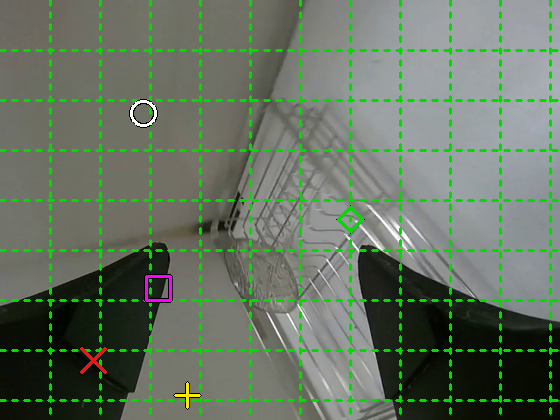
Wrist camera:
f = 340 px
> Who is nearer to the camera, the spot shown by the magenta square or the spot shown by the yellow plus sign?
the spot shown by the magenta square
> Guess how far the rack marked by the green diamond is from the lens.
approx. 49.8 centimetres
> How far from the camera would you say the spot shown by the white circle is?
approx. 54.6 centimetres
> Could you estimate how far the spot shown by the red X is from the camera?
approx. 9.1 centimetres
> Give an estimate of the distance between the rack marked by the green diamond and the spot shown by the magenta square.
approx. 39.2 centimetres
